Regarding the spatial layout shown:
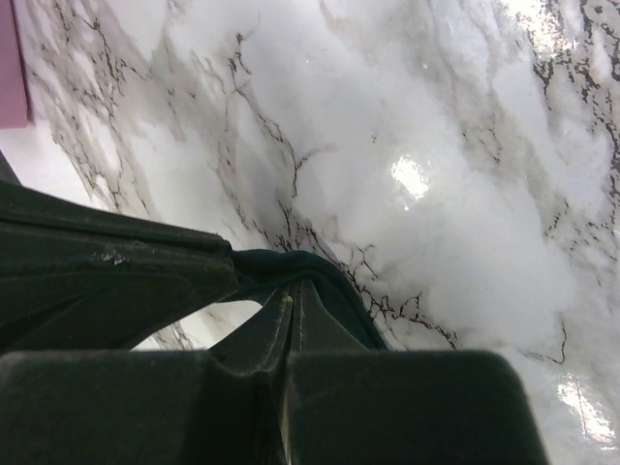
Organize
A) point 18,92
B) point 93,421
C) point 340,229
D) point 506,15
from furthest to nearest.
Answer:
point 18,92, point 340,229, point 506,15, point 93,421

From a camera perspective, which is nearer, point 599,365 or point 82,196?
point 599,365

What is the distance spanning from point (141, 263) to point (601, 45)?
0.404 feet

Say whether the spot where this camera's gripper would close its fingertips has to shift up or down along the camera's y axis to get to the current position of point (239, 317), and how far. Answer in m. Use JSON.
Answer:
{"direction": "down", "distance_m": 0.022}

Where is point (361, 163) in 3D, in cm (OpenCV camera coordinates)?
(1.7, -2.5, 13.4)

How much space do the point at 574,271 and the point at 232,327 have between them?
0.15m

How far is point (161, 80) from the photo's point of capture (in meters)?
0.17

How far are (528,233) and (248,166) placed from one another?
10.7 cm

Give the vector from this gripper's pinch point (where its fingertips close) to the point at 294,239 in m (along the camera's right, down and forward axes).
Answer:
(-0.002, -0.017, 0.010)

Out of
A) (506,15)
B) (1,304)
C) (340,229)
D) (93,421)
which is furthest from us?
(340,229)

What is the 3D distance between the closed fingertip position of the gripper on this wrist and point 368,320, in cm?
3.1

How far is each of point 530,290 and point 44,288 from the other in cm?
13.0

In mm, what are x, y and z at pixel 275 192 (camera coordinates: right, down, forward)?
(-15, -17, 157)

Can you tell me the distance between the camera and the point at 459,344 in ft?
0.44

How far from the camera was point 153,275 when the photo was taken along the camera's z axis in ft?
0.30

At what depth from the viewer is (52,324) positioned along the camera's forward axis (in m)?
0.09

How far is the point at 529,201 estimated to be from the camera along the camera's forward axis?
0.360 feet

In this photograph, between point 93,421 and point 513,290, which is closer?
point 93,421

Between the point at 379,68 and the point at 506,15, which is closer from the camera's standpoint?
the point at 506,15

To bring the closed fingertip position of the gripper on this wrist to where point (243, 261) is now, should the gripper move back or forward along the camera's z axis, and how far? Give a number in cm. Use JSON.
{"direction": "back", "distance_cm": 2.5}

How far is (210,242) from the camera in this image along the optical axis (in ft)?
0.36

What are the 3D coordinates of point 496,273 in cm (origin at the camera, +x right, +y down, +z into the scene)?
(5.9, 1.2, 12.0)

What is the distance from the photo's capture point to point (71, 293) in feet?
0.28

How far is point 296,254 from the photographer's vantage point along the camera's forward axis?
0.15 metres

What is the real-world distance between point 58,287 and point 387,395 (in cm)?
8.0

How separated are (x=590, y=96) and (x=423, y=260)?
2.58 inches

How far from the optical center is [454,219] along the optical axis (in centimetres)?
12.2
